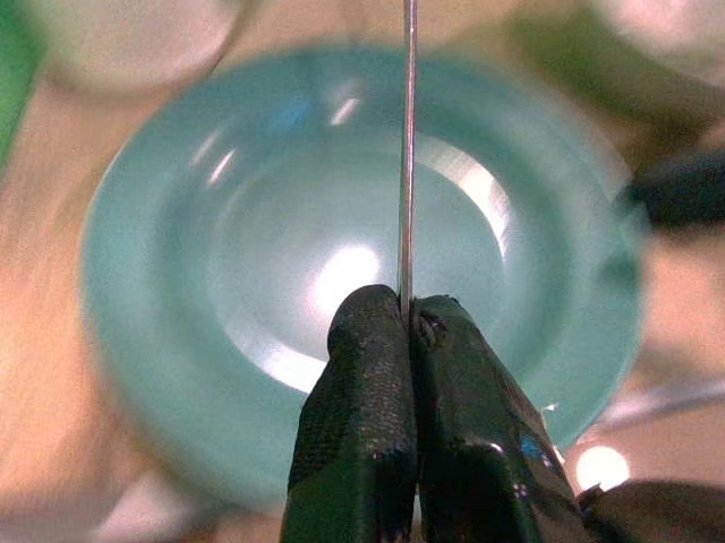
Query: Camera-to-surface at (x=313, y=236) range (cm)? Answer in JSON.
Result: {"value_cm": 21.2}
Query: Estimate the distance between the camera and the surface at (x=369, y=208). [cm] Answer in JSON.
Result: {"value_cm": 22.1}
Query: How far from the surface at (x=485, y=27) is the surface at (x=369, y=208) (cm)? Answer in JSON.
Result: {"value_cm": 16.7}
